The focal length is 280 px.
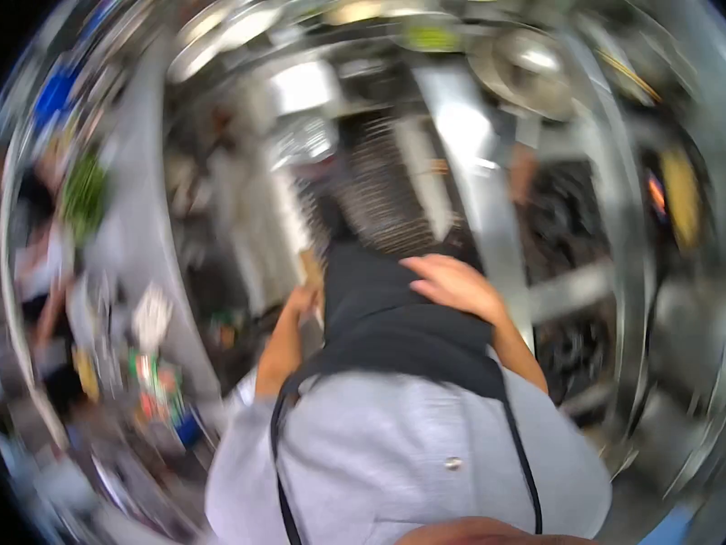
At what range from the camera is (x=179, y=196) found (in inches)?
30.43

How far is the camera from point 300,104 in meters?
1.479

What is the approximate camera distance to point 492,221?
586 mm

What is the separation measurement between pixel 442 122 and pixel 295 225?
94.9cm

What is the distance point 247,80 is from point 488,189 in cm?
151.1

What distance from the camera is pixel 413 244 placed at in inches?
51.30

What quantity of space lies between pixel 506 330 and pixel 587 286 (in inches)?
17.62

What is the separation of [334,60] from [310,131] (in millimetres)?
302

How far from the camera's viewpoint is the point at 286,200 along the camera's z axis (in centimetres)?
135.7

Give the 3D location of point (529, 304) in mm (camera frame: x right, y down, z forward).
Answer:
(411, 79, 598)

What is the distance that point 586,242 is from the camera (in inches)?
21.52

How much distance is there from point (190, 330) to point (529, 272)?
834 mm

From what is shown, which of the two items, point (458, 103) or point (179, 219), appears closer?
point (458, 103)

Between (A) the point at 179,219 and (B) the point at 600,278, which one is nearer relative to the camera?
(B) the point at 600,278

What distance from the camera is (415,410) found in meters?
0.209

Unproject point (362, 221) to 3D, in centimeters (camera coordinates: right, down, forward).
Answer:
(-0.5, -24.8, 134.2)

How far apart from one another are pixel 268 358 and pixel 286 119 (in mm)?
1009

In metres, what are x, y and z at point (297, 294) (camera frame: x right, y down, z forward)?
(-0.158, 0.053, 0.660)

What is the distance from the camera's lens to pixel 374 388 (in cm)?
23.9

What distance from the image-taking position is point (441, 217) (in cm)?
116.4
